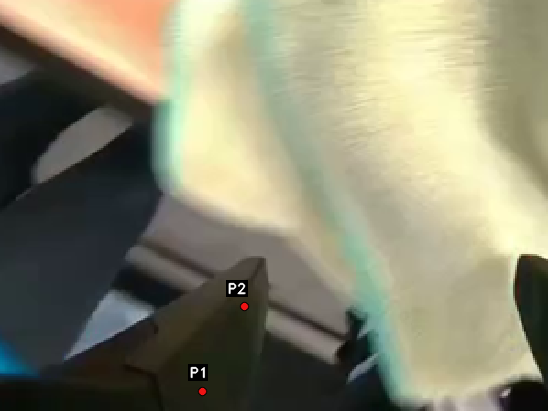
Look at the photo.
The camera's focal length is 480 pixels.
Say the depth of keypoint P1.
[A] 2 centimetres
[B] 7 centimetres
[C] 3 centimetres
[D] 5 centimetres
B
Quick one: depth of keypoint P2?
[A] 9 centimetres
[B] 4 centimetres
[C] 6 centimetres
A
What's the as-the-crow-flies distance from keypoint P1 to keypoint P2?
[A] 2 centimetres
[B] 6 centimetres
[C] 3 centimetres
A
